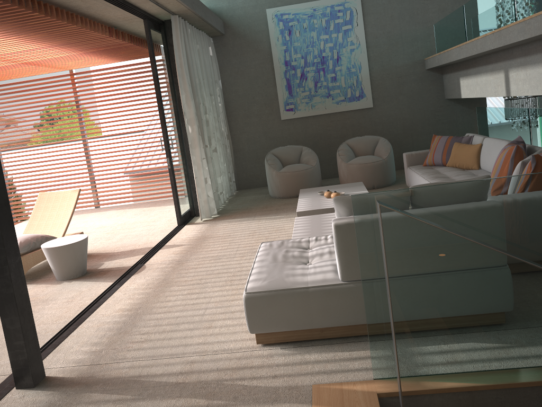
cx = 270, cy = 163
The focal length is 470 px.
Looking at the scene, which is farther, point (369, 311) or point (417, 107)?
point (417, 107)

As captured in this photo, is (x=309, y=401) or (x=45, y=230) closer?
(x=309, y=401)

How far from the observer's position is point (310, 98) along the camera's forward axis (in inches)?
344

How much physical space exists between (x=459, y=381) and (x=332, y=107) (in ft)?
22.2

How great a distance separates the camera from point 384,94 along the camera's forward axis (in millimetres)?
8642

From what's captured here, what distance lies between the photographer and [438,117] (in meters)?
8.60

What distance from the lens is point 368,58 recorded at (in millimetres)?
8586

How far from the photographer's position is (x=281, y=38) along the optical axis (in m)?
8.66

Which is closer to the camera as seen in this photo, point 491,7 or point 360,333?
point 360,333

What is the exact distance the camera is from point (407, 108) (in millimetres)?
8634

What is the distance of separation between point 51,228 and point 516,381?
5.24 meters

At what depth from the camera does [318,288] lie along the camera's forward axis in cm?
281

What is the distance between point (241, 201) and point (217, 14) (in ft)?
11.6

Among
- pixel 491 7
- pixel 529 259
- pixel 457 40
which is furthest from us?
pixel 457 40

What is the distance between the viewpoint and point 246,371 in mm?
2670

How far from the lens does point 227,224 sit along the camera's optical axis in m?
6.34

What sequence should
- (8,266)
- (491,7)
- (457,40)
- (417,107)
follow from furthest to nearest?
(417,107)
(457,40)
(491,7)
(8,266)

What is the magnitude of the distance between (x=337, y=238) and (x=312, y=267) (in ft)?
1.39

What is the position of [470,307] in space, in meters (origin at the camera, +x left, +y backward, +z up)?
(-0.99, -2.33, -0.71)

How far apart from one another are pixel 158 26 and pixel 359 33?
3.67 m

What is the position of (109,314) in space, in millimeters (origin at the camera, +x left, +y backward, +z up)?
(1309, -3799, -1219)

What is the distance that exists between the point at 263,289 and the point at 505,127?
231 inches

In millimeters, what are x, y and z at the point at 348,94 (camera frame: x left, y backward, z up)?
(-1428, -8672, 1289)
